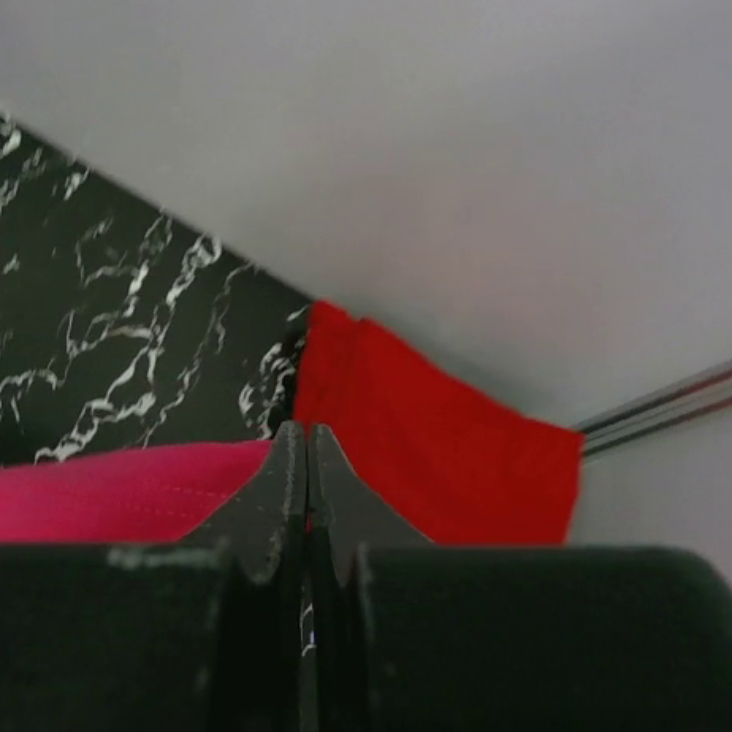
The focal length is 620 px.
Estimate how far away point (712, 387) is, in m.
0.508
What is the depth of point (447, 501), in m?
0.485
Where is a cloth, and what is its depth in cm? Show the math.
Location: (477, 474)
Edge pixels: (298, 374), (570, 521)
Apparent span = √((570 − 298)² + (521 − 374)²) = 309 px
True span ≈ 25.2 cm
Distance from the camera = focal length × true span ÷ apparent span = 620 × 25.2 ÷ 309 = 50.6 cm
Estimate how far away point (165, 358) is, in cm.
53.5
